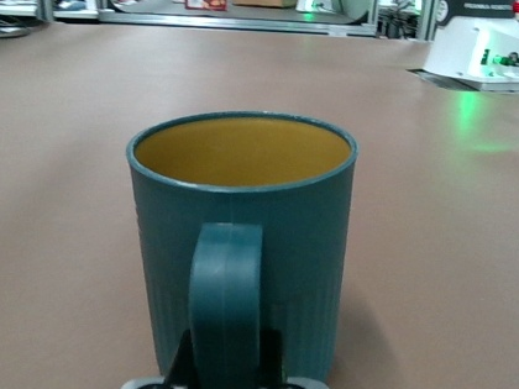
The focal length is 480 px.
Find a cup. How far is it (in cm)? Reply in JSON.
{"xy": [241, 193], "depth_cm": 13.6}
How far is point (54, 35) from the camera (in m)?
1.214
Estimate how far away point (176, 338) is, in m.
0.165
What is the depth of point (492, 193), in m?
0.386
